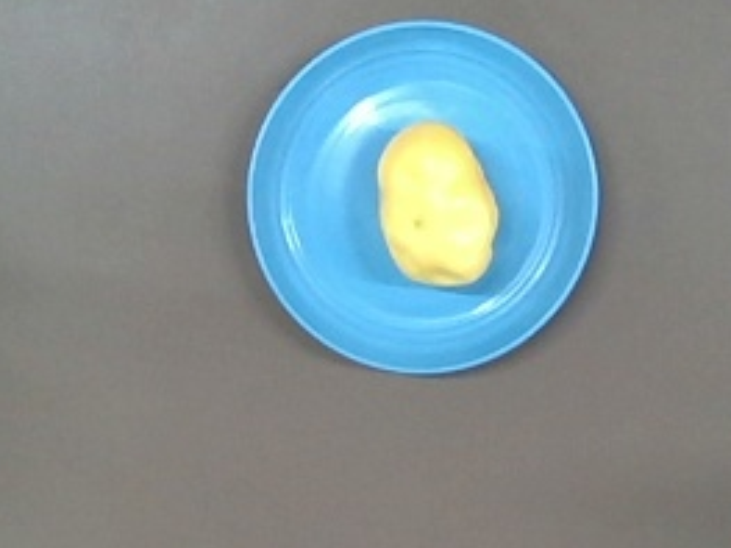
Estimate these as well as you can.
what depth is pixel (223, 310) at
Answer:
64.1 cm.
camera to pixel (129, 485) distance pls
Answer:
65.4 cm.
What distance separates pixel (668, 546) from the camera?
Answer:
63.6 cm.
